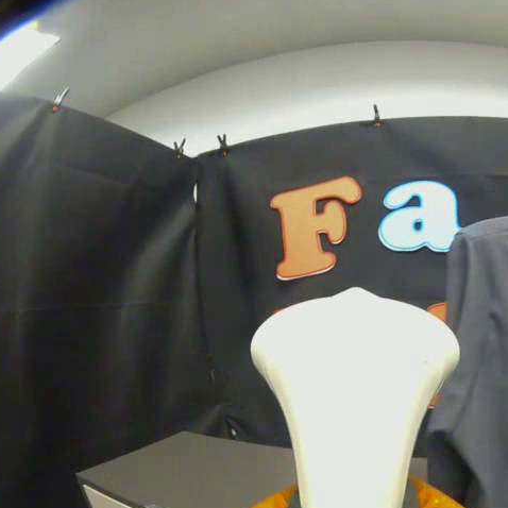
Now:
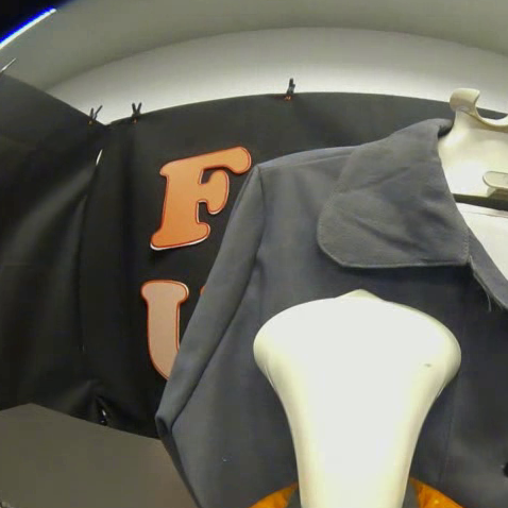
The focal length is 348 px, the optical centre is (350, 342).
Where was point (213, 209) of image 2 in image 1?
[334, 239]
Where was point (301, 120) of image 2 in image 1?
[396, 146]
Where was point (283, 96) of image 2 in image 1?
[371, 122]
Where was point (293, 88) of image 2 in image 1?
[379, 114]
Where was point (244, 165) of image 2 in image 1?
[356, 195]
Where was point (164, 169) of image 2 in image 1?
[274, 201]
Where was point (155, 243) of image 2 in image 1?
[282, 274]
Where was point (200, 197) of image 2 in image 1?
[318, 227]
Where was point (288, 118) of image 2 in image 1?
[383, 145]
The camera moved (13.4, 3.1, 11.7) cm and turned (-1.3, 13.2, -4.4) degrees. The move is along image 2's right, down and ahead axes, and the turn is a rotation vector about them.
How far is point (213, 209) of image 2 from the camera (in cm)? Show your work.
Match in image 1: (334, 239)
Lens distortion: too large to triangulate
Depth ≈ 85.3 cm
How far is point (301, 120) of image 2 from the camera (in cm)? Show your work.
Match in image 1: (396, 146)
Lens distortion: too large to triangulate
Depth ≈ 85.7 cm
